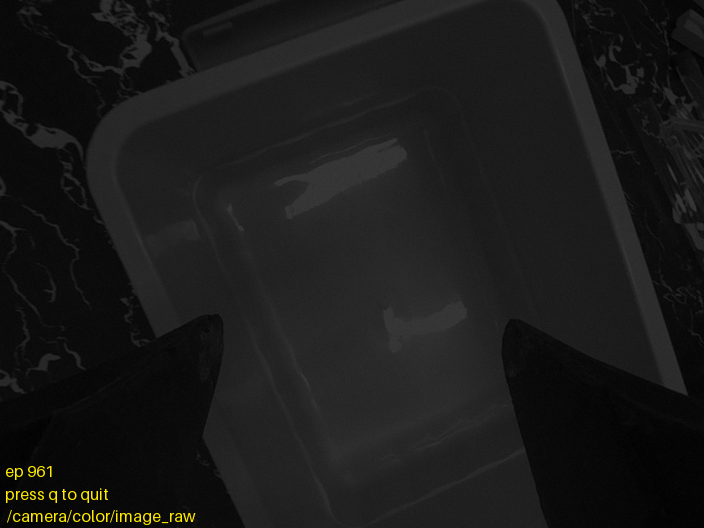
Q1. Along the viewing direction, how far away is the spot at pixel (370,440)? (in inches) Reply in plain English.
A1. Relative to the camera, the spot at pixel (370,440) sits at a depth of 13.9 in.

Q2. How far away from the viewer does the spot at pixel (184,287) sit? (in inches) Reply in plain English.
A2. The range from the camera to the spot at pixel (184,287) is 8.7 in.

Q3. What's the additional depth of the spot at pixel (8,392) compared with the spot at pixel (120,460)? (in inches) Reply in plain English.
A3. From the viewpoint, the spot at pixel (8,392) is farther than the spot at pixel (120,460) by approximately 9.4 in.

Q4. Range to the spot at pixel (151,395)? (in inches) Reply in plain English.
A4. From the viewpoint of this photo, the spot at pixel (151,395) is 4.0 in away.

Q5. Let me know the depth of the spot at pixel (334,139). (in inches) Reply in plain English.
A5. The scene depth at the spot at pixel (334,139) is 12.9 in.

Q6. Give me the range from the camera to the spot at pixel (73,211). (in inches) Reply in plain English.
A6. From where the picture was taken, the spot at pixel (73,211) is about 12.8 in away.

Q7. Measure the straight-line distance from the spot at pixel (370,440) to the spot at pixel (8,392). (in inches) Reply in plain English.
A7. In the real scene, the spot at pixel (370,440) and the spot at pixel (8,392) are separated by 10.0 in, point to point.

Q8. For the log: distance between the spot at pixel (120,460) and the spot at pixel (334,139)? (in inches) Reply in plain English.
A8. In the real scene, the spot at pixel (120,460) and the spot at pixel (334,139) are separated by 10.6 in, point to point.

